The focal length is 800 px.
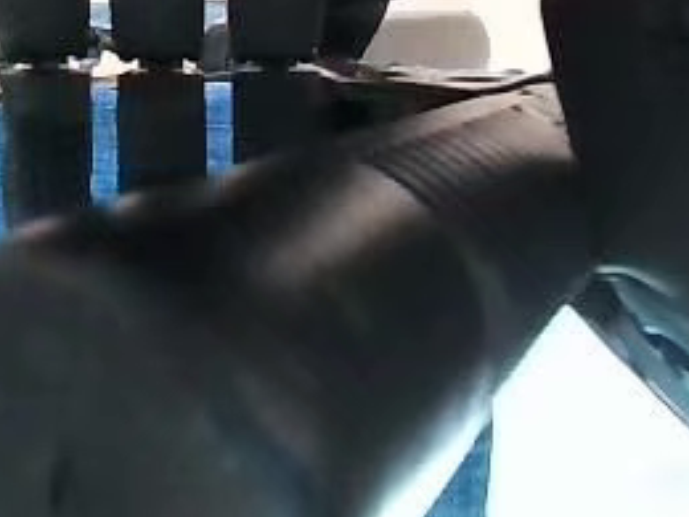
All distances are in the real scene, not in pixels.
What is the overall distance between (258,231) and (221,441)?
1.1 cm

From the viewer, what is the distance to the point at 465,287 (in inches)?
1.92

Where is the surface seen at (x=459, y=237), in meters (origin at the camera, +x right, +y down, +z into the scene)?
(0.007, -0.001, 0.050)

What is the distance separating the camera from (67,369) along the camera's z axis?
3.8cm

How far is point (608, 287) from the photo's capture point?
2.64 inches

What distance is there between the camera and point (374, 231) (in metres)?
0.04

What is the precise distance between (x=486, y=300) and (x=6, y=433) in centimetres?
2.9

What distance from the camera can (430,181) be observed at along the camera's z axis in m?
0.05

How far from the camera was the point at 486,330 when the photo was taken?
5.0 centimetres

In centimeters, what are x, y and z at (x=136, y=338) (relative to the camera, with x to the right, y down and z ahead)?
(-1.0, 0.4, 3.6)

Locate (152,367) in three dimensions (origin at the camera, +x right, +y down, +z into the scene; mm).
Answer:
(-9, 5, 36)

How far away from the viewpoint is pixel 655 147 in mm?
57

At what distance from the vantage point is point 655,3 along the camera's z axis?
52 millimetres

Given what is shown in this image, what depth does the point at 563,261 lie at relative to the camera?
0.196 feet

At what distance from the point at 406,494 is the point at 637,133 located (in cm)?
3.1
